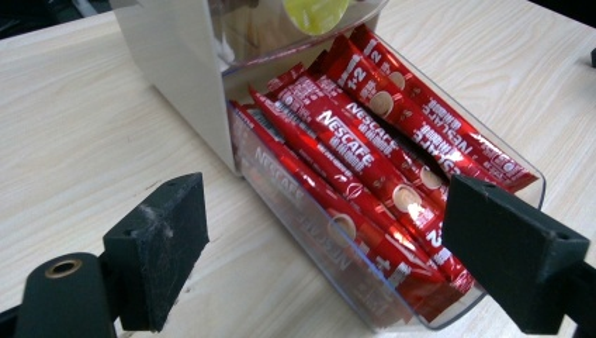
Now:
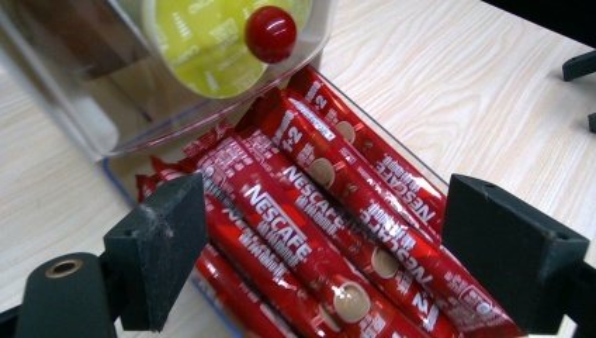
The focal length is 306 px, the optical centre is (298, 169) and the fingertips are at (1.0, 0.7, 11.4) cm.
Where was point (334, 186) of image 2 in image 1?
[392, 115]
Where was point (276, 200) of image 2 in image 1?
[344, 122]
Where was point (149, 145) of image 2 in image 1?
[259, 62]
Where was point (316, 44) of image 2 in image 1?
[375, 6]
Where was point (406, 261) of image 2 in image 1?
[451, 171]
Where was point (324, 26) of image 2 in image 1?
out of view
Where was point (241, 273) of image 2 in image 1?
[318, 173]
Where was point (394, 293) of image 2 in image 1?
[439, 200]
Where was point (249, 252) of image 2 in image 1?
[325, 157]
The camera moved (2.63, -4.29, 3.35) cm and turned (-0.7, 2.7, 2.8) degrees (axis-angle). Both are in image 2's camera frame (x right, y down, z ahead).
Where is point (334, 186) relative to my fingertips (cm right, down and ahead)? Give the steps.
In image 1: (392, 115)
Lens distortion: small
Corrected for the turn = (392, 115) rotated by (0.7, -2.7, -2.8) degrees = (374, 108)
Shift in y = 108 - 186 = -78 px
Pixels from centre = 108 - 169 = -61 px
Depth = (focal length * move down - pixels from centre * move ahead) / shift = (306 * (-4.29) - (-61) * 3.35) / (-78) = (-1312.74 - (-204.35)) / (-78) = -1108.39 / (-78) = 14.2 cm
Right of the camera = (x - centre x) * depth / focal length = (334 - 298) * 14.2 / 306 = 1.7 cm
Down from the camera = (y - centre y) * depth / focal length = (186 - 169) * 14.2 / 306 = 0.8 cm
Offset = (right, down, depth) - fingertips = (1.7, 0.8, 14.2) - (1.0, 0.7, 11.4) = (0.7, 0.1, 2.8) cm
Would closing now pinch that exact spot? no
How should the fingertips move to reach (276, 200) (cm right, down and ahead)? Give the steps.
In image 1: (344, 122)
Lens distortion: small
Corrected for the turn = (344, 122) rotated by (0.7, -2.7, -2.8) degrees = (327, 117)
Shift in y = 117 - 200 = -83 px
Pixels from centre = 117 - 169 = -52 px
Depth = (focal length * move down - pixels from centre * move ahead) / shift = (306 * (-4.29) - (-52) * 3.35) / (-83) = (-1312.74 - (-174.2)) / (-83) = -1138.54 / (-83) = 13.7 cm
Right of the camera = (x - centre x) * depth / focal length = (276 - 298) * 13.7 / 306 = -1.0 cm
Down from the camera = (y - centre y) * depth / focal length = (200 - 169) * 13.7 / 306 = 1.4 cm
Offset = (right, down, depth) - fingertips = (-1.0, 1.4, 13.7) - (1.0, 0.7, 11.4) = (-2.0, 0.7, 2.3) cm
Would closing now pinch that exact spot? no
